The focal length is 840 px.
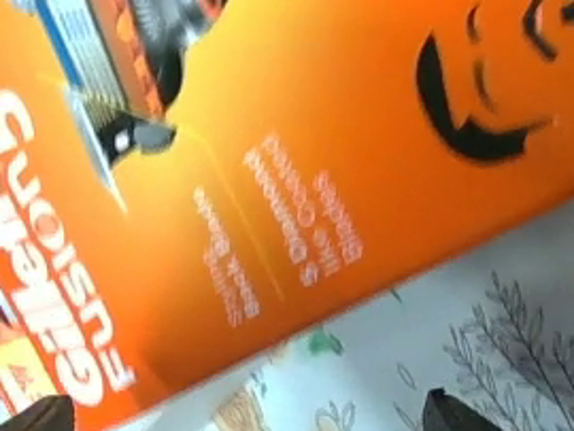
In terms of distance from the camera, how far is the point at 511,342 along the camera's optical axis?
0.158 m

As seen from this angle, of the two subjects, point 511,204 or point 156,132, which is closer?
point 511,204

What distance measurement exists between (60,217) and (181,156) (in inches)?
1.42

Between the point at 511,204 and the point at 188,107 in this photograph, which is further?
the point at 188,107

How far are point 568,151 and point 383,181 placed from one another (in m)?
0.026

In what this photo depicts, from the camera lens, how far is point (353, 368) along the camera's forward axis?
19.6cm

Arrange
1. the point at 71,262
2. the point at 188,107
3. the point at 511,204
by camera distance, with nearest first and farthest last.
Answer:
the point at 511,204
the point at 188,107
the point at 71,262

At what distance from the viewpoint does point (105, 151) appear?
0.149 m

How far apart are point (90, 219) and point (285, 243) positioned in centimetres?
4.5

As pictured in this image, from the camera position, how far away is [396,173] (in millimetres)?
116

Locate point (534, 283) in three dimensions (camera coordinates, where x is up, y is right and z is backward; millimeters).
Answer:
(-12, 44, -150)

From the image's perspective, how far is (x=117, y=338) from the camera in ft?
0.529

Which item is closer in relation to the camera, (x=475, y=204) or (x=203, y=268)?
(x=475, y=204)

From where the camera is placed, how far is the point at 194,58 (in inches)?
5.20

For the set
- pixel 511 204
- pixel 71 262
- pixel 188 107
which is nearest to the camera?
pixel 511 204

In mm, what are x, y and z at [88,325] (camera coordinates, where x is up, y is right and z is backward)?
(-22, -40, -166)

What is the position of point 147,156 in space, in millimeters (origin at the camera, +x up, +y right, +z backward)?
(10, -24, -143)

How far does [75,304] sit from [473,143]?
0.092m

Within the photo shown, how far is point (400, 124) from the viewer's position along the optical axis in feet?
0.372

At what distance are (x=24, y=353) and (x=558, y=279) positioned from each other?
11.2cm

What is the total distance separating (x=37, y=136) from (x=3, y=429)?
0.061 meters

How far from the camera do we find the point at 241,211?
13.4 cm

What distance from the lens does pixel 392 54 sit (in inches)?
4.39
